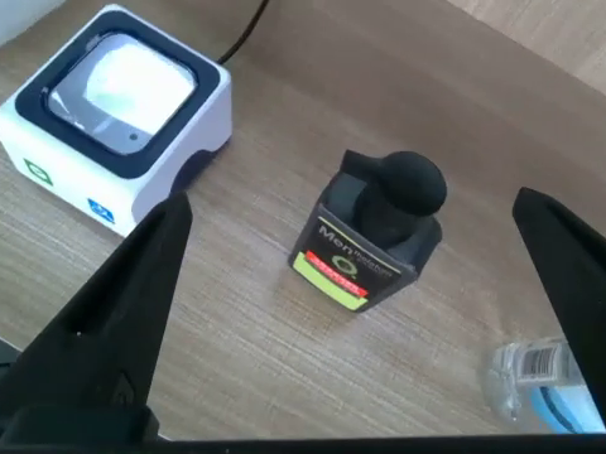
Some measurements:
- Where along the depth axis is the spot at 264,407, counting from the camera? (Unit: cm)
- 25.0 centimeters
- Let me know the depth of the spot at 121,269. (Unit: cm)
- 9.0 centimeters
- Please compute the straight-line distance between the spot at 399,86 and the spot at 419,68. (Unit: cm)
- 3.3 centimeters
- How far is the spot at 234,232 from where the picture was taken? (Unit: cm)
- 28.8 centimeters
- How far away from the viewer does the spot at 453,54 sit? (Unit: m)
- 0.395 meters
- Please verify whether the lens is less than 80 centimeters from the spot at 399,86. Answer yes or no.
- Yes
